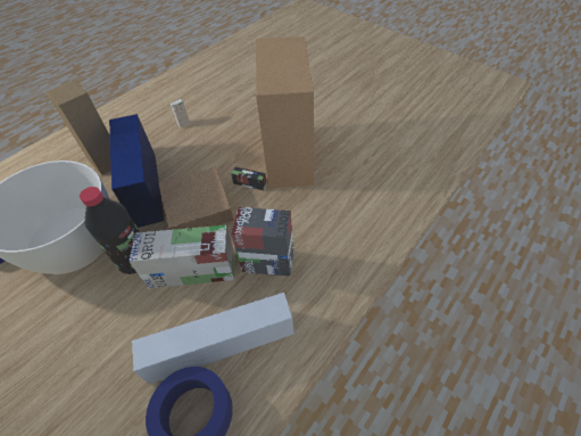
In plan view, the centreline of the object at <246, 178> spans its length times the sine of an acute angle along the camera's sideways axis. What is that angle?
68 degrees

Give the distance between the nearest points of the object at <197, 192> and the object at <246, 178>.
26 mm

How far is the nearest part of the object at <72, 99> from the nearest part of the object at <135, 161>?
13 mm

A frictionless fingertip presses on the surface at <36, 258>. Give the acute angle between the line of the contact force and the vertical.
86 degrees

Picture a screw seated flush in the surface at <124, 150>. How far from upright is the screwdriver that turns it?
0 degrees

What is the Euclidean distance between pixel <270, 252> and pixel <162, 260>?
180 mm

